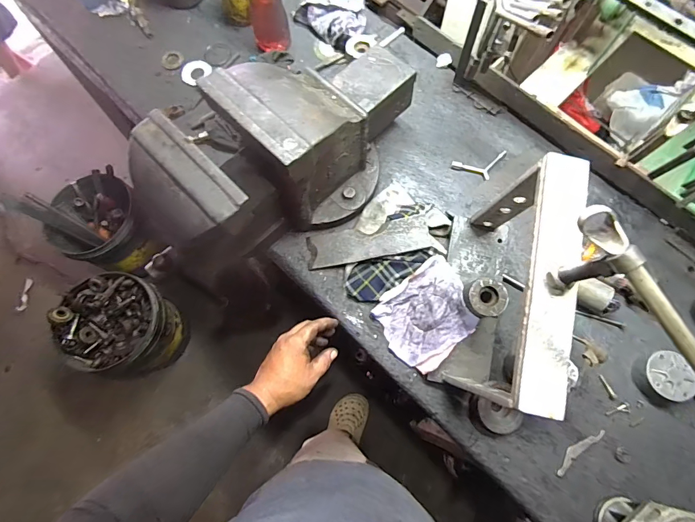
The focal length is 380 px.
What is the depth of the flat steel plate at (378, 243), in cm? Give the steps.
Opposite edges: (307, 250), (429, 233)
Real size across the line of sight ≈ 23.3 cm
Size in pixels = √((429 - 307)² + (250 - 233)²) = 123 px
Distance = focal length · real size / size in pixels = 380 · 23.3 / 123 = 72.0 cm
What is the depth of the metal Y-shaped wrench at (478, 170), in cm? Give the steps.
Opposite edges: (450, 166), (506, 154)
Real size across the line of sight ≈ 12.0 cm
Size in pixels = √((506 - 450)² + (166 - 154)²) = 57 px
Distance = focal length · real size / size in pixels = 380 · 12.0 / 57 = 80.0 cm
